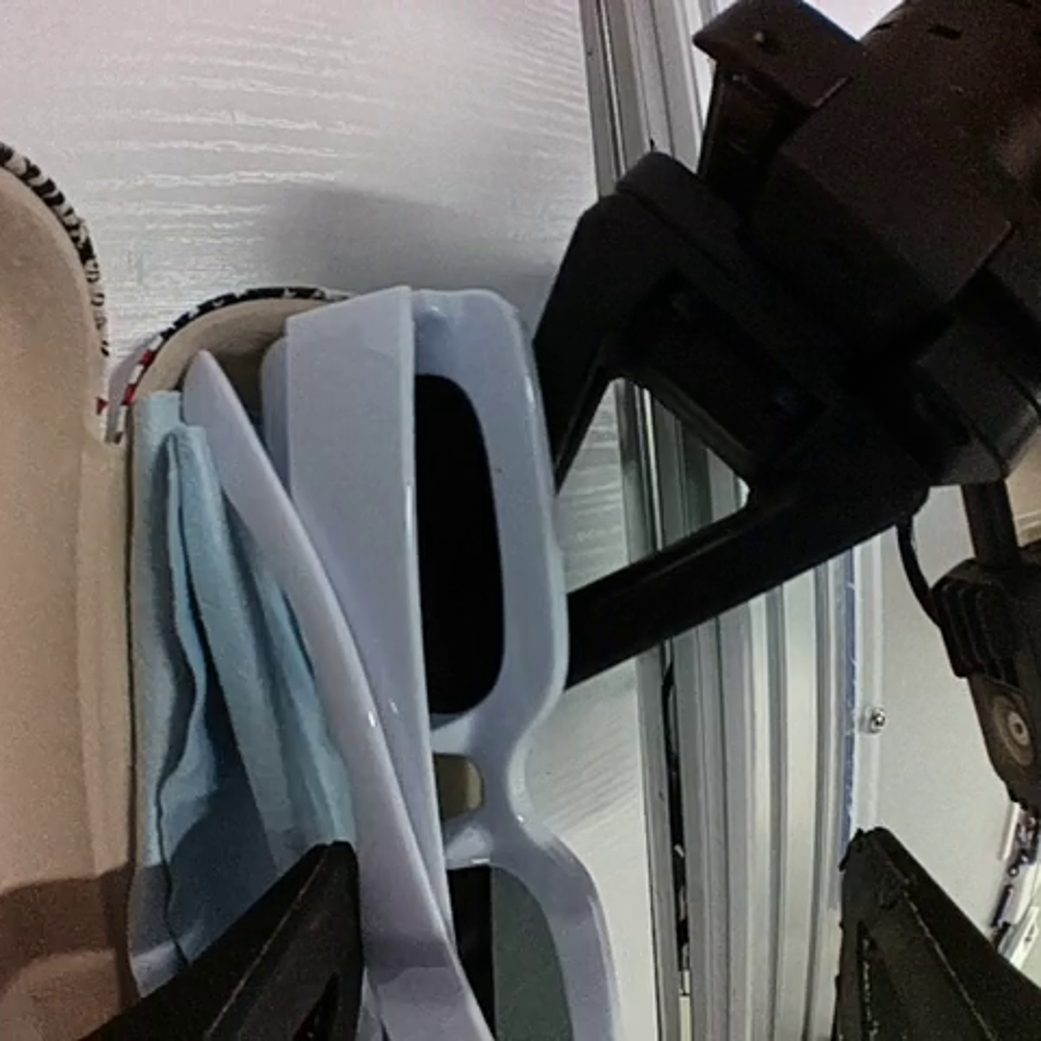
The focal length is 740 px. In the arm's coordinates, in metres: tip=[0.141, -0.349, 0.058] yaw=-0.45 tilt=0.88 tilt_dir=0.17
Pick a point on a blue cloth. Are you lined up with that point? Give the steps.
Blue cloth: at (239, 768)
Going straight down, the gripper lands at: (518, 859)
Error right in the picture ~ -0.033 m
Error up in the picture ~ 0.013 m
Picture right, in the arm's axes = (cos(yaw), sin(yaw)) = (cos(-0.45), sin(-0.45)) = (0.900, -0.435)
Picture up, in the arm's axes = (-sin(yaw), cos(yaw)) = (0.435, 0.900)
Move = error right * picture right + error up * picture up = -0.033 * (0.900, -0.435) + 0.013 * (0.435, 0.900) = (-0.024, 0.026) m
Target = tip + move = (0.141, -0.349) + (-0.024, 0.026) = (0.117, -0.323) m
Length of the move = sqrt((-0.024)**2 + 0.026**2) = 0.035 m
Lined up (within 0.02 m)? 0.035 >= 0.02, so no
